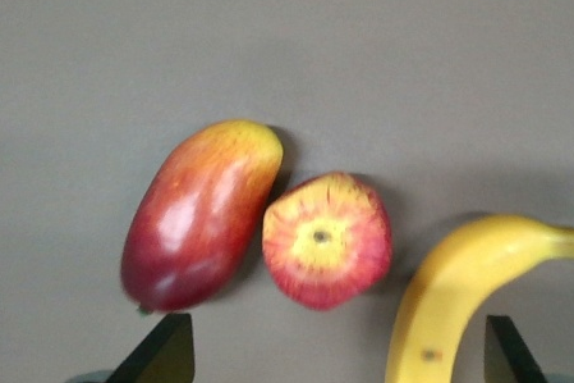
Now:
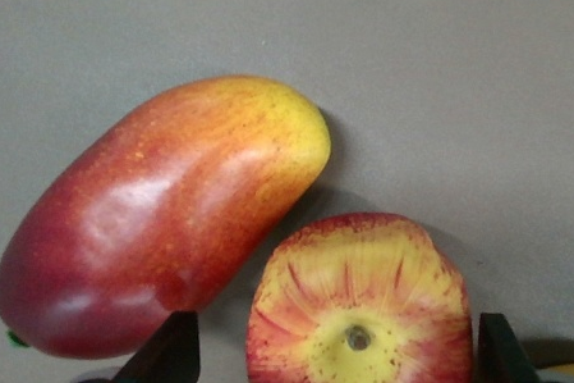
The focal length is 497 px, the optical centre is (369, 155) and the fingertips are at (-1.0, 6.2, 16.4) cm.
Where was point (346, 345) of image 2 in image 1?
[315, 242]
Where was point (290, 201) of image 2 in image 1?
[268, 183]
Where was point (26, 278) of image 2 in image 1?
[138, 270]
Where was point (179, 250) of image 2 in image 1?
[214, 227]
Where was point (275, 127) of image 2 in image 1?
[244, 144]
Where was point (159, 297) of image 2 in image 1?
[212, 258]
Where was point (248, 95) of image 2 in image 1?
[224, 132]
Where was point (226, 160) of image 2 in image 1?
[224, 171]
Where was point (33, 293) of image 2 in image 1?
[145, 277]
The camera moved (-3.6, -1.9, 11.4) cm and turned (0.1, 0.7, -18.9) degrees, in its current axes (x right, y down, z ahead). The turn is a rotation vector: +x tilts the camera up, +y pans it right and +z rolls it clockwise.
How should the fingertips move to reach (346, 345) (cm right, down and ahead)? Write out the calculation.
Same point in image 1: (315, 242)
Lens distortion: small
With the camera's turn undone = (315, 242) rotated by (-0.1, -0.7, 18.9) degrees = (283, 220)
Shift in y = 220 - 345 = -125 px
Pixels from centre = 220 - 155 = 65 px
Depth = (focal length * move down - pixels from centre * move ahead) / shift = (497 * (-1.9) - 65 * 11.4) / (-125) = (-944.3 - 741) / (-125) = -1685.3 / (-125) = 13.5 cm
Right of the camera = (x - centre x) * depth / focal length = (346 - 369) * 13.5 / 497 = -0.6 cm
Down from the camera = (y - centre y) * depth / focal length = (345 - 155) * 13.5 / 497 = 5.2 cm
Offset = (right, down, depth) - fingertips = (-0.6, 5.2, 13.5) - (-1.0, 6.2, 16.4) = (0.4, -1.0, -2.9) cm
Is that point where the fingertips would close? maybe
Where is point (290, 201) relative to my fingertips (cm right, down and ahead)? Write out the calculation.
Same point in image 1: (268, 183)
Lens distortion: small
With the camera's turn undone = (268, 183) rotated by (-0.1, -0.7, 18.9) degrees = (258, 149)
Shift in y = 149 - 201 = -52 px
Pixels from centre = 149 - 155 = -6 px
Depth = (focal length * move down - pixels from centre * move ahead) / shift = (497 * (-1.9) - (-6) * 11.4) / (-52) = (-944.3 - (-68.4)) / (-52) = -875.9 / (-52) = 16.8 cm
Right of the camera = (x - centre x) * depth / focal length = (290 - 369) * 16.8 / 497 = -2.7 cm
Down from the camera = (y - centre y) * depth / focal length = (201 - 155) * 16.8 / 497 = 1.6 cm
Offset = (right, down, depth) - fingertips = (-2.7, 1.6, 16.8) - (-1.0, 6.2, 16.4) = (-1.7, -4.6, 0.4) cm
Is that point where the fingertips would close? no
